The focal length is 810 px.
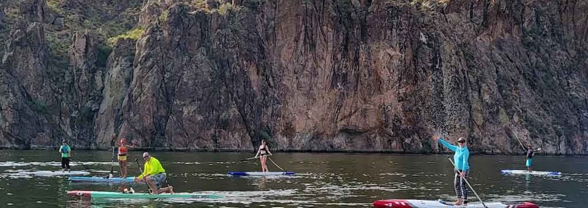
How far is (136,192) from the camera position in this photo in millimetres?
43531

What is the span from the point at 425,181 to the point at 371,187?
8.55m

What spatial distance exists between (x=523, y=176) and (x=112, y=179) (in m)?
34.4

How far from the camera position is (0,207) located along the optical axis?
119 feet

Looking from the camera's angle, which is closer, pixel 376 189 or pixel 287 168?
pixel 376 189

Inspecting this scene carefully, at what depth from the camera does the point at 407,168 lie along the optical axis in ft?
253

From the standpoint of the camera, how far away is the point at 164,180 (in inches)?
1622

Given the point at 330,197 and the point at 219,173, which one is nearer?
the point at 330,197

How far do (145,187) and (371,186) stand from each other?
14.1 m

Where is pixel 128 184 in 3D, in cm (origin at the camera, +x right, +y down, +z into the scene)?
(-1024, 495, 5012)

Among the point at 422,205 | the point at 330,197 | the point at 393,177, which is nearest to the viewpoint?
the point at 422,205

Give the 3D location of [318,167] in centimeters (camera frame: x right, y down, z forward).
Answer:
(230, 599, 7656)

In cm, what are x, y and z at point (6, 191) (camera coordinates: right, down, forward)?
(-1550, 472, 4375)

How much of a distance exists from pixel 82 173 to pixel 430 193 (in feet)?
85.7

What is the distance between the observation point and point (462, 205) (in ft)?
120

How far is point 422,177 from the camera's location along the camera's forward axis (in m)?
62.3

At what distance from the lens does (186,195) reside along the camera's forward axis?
41000 millimetres

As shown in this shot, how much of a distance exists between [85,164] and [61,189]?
30.9 meters

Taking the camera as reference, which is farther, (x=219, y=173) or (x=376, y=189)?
(x=219, y=173)

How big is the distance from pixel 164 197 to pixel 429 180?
24.7 m

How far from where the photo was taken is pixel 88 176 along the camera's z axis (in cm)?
5644

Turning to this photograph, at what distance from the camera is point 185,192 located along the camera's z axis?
4378cm

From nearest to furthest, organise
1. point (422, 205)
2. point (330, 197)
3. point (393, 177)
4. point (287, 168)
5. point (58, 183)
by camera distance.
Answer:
1. point (422, 205)
2. point (330, 197)
3. point (58, 183)
4. point (393, 177)
5. point (287, 168)
